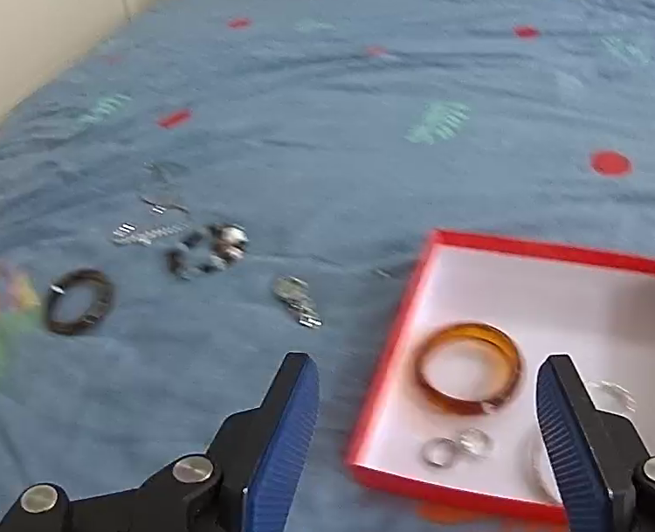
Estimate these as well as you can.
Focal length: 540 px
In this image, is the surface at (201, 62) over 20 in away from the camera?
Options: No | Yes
Yes
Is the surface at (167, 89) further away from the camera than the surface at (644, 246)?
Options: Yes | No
Yes
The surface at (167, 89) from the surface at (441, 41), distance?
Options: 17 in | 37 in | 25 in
17 in
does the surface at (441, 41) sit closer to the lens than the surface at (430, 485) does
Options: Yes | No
No
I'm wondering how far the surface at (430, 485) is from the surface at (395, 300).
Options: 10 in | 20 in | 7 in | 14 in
7 in
